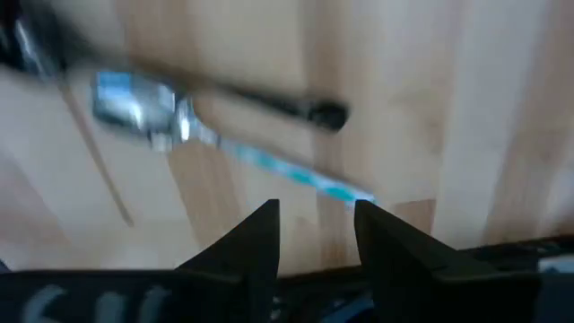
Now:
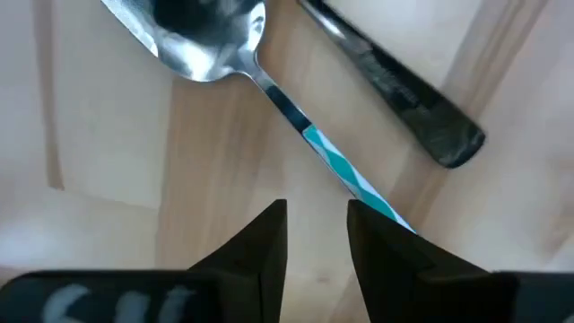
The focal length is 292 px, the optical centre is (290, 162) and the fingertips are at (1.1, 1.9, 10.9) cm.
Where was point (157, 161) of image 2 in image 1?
[176, 194]
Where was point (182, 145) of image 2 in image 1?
[185, 182]
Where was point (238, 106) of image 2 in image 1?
[204, 152]
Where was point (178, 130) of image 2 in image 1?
[179, 176]
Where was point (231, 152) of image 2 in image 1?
[212, 176]
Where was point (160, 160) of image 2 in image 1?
[177, 193]
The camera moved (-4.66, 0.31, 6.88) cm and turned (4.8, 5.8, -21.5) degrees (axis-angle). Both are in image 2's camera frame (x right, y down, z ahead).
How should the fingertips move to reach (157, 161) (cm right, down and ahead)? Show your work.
In image 1: (176, 194)
Lens distortion: small
With the camera's turn undone = (176, 194) rotated by (-4.8, -5.8, 21.5) degrees = (131, 168)
Disparity in x = 131 − 157 = -26 px
Pixels from centre = 131 − 290 = -159 px
Depth = (focal length × move right − pixels from centre × move ahead) ÷ disparity = (292 × (-4.66) − (-159) × 6.88) ÷ (-26) = (-1360.72 − (-1093.92)) ÷ (-26) = -266.8 ÷ (-26) = 10.3 cm
Right of the camera = (x − centre x) × depth ÷ focal length = (157 − 290) × 10.3 ÷ 292 = -4.7 cm
Down from the camera = (y − centre y) × depth ÷ focal length = (161 − 162) × 10.3 ÷ 292 = 0.0 cm
Offset = (right, down, depth) − fingertips = (-4.7, 0.0, 10.3) − (1.1, 1.9, 10.9) = (-5.8, -1.9, -0.6) cm
Between the fingers? no
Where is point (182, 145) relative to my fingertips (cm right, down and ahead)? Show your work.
In image 1: (185, 182)
Lens distortion: small
With the camera's turn undone = (185, 182) rotated by (-4.8, -5.8, 21.5) degrees = (146, 160)
Disparity in x = 146 − 182 = -36 px
Pixels from centre = 146 − 290 = -144 px
Depth = (focal length × move right − pixels from centre × move ahead) ÷ disparity = (292 × (-4.66) − (-144) × 6.88) ÷ (-36) = (-1360.72 − (-990.72)) ÷ (-36) = -370 ÷ (-36) = 10.3 cm
Right of the camera = (x − centre x) × depth ÷ focal length = (182 − 290) × 10.3 ÷ 292 = -3.8 cm
Down from the camera = (y − centre y) × depth ÷ focal length = (145 − 162) × 10.3 ÷ 292 = -0.6 cm
Offset = (right, down, depth) − fingertips = (-3.8, -0.6, 10.3) − (1.1, 1.9, 10.9) = (-4.9, -2.5, -0.6) cm
Between the fingers? no
